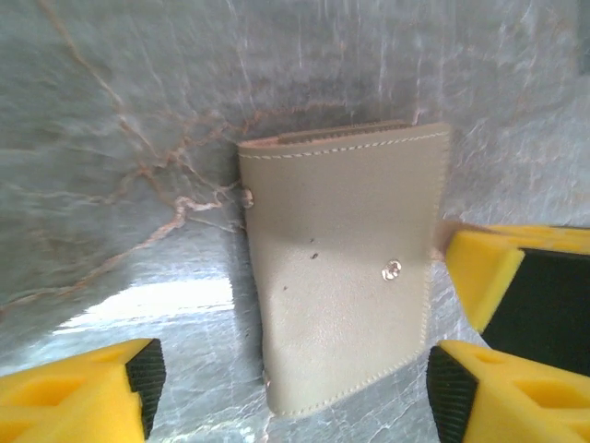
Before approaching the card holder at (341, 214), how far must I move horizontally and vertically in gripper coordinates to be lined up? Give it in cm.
1.5 cm right, then 2.3 cm up
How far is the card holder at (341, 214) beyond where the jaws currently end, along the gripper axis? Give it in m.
approximately 0.039 m
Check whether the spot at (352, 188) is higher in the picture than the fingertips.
yes
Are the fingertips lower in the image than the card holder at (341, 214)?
yes
